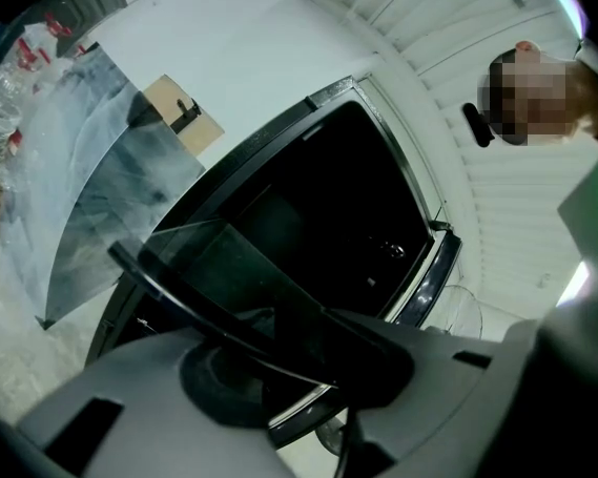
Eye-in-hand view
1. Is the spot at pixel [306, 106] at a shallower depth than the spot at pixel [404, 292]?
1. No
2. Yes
2
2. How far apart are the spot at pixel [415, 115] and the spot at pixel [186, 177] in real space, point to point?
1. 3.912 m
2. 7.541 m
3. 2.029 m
3
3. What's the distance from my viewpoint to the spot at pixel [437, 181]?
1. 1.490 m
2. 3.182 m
1
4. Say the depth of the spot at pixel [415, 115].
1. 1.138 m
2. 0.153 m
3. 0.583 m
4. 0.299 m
1
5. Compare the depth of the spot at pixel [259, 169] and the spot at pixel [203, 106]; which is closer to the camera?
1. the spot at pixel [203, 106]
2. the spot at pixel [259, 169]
2
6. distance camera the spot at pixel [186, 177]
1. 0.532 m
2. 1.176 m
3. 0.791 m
1
